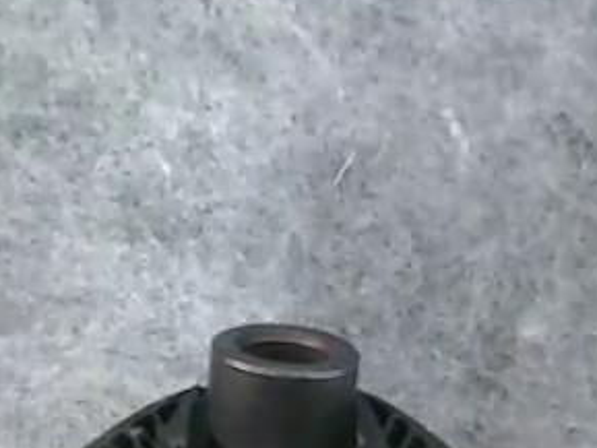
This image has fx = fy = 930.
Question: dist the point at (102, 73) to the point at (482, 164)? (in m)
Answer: 0.06m.

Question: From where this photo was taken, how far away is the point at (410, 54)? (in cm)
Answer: 15cm.

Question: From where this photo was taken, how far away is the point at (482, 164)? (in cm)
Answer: 15cm.

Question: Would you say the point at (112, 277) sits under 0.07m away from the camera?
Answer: No.

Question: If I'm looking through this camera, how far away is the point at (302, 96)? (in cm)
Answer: 16cm.

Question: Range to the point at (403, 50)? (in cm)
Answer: 15cm.

